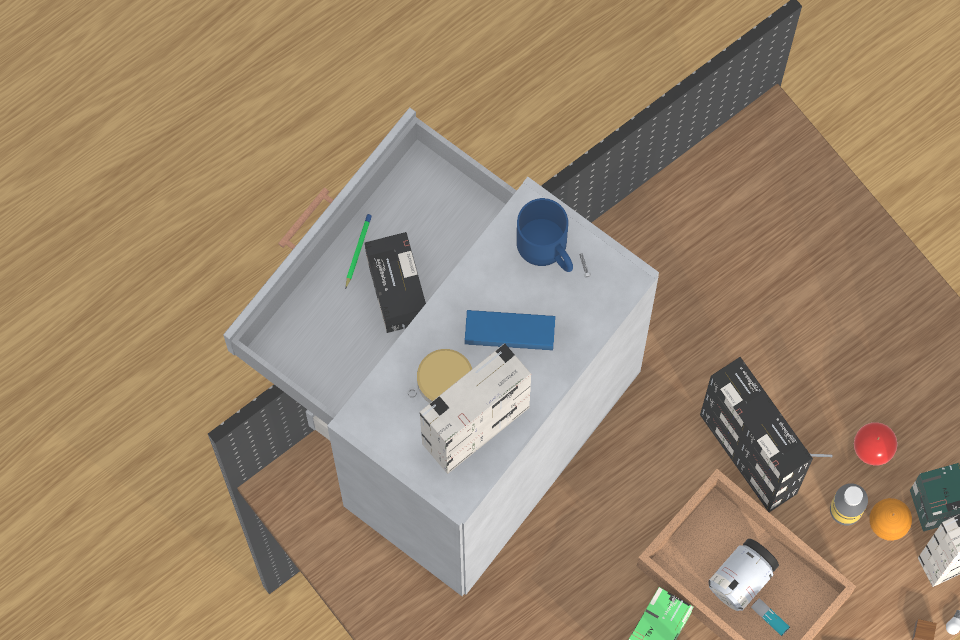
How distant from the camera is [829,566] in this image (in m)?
5.203

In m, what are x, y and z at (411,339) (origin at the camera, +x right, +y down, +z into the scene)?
(-0.104, 0.030, 4.785)

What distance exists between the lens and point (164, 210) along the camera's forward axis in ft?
21.132

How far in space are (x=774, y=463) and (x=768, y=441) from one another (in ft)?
0.122

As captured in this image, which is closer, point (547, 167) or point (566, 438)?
point (566, 438)

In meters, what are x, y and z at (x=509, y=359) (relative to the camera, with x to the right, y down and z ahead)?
(0.043, 0.057, 4.562)

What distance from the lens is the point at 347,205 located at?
4.876 metres

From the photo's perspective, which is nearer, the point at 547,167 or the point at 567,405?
the point at 567,405

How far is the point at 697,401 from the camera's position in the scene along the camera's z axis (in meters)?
5.355

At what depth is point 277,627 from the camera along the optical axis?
20.381 ft

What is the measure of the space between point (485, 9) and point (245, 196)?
0.637 meters

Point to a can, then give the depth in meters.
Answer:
(440,372), 4.735 meters

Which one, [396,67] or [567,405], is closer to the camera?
[567,405]

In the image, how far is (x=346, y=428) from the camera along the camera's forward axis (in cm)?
474.9

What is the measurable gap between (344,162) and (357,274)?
156.3 centimetres

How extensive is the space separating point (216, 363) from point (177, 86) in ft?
1.961

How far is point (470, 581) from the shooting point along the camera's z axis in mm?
5205

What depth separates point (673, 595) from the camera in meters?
5.192
